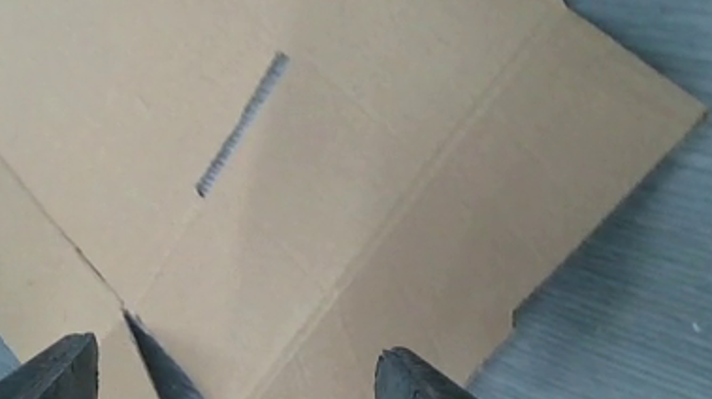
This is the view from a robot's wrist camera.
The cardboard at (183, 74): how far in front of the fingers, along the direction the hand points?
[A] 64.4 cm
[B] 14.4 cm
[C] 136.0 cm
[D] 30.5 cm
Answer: B
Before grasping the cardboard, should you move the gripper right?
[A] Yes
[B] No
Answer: B
